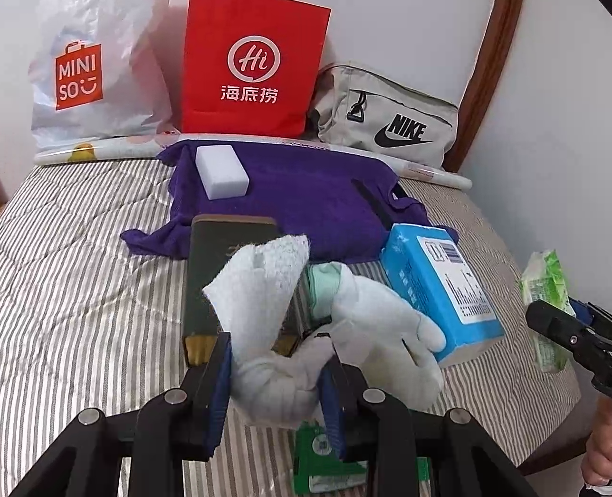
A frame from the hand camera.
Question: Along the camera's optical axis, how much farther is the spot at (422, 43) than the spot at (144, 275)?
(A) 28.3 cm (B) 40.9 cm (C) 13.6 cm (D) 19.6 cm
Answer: A

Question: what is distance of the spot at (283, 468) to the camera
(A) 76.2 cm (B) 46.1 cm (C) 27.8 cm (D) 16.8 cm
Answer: D

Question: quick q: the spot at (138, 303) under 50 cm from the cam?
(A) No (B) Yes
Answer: B

